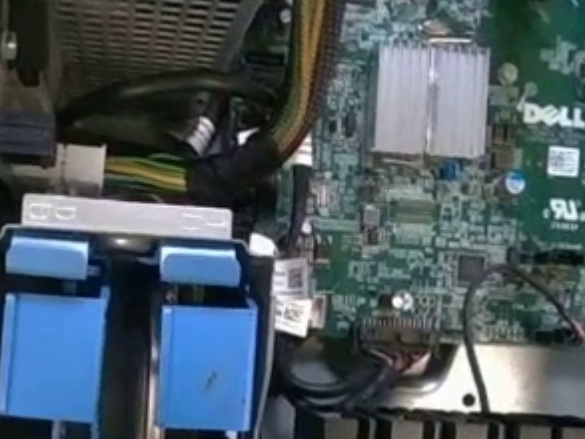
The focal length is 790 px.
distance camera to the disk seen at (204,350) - 6.5 inches
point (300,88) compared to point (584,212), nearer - point (300,88)
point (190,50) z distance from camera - 9.0 inches
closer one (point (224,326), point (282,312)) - point (224,326)
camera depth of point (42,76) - 7.8 inches
